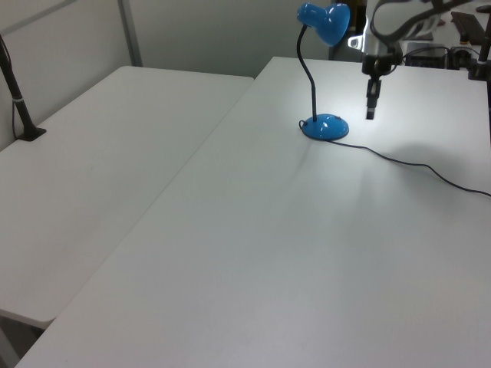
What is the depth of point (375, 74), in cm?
119.7
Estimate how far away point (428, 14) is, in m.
0.971
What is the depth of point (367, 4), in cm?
114.6
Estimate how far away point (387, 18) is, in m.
1.018
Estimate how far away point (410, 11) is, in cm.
98.9
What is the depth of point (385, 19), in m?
1.021
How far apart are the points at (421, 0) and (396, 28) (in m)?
0.074
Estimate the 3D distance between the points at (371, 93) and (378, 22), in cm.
20.8
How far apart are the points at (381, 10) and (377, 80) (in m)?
0.216
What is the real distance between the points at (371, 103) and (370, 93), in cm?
4.9
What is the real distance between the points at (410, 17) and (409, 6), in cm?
2.2
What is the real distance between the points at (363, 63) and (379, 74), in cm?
5.4
